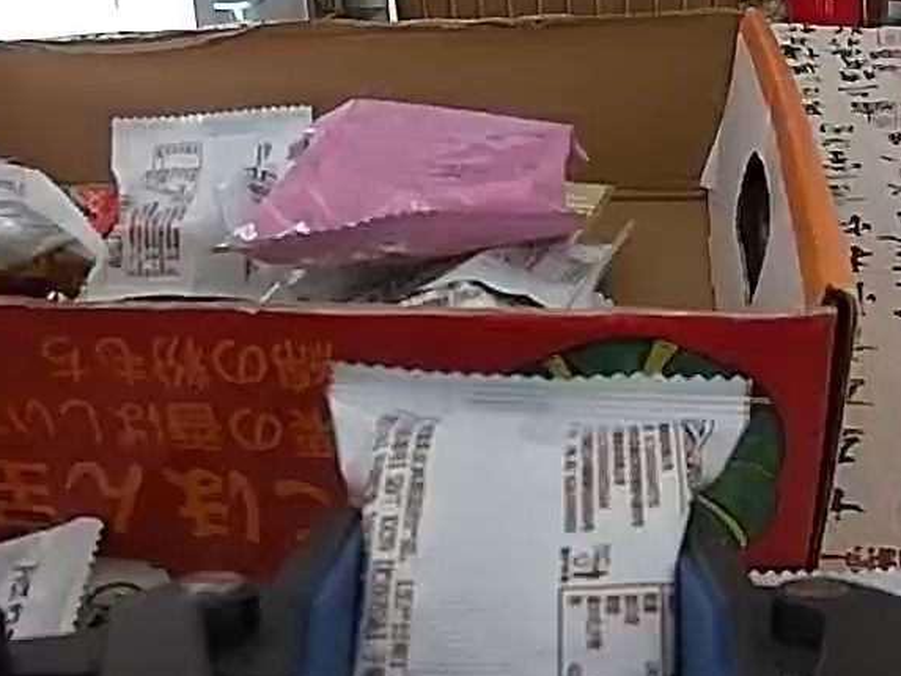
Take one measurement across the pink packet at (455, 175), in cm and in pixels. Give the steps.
Physical span ≈ 6.2 cm
Edge pixels: (277, 184), (565, 170)
Span in pixels = √((565 - 277)² + (184 - 170)²) = 288 px
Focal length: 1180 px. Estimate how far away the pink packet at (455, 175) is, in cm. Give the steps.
Depth = focal length · physical span / span in pixels = 1180 · 6.2 / 288 = 25.4 cm
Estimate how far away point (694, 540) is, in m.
0.123
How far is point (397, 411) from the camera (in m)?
0.141
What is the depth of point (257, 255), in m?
0.233
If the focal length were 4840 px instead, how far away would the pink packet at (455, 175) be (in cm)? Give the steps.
Depth = focal length · physical span / span in pixels = 4840 · 6.2 / 288 = 104.2 cm
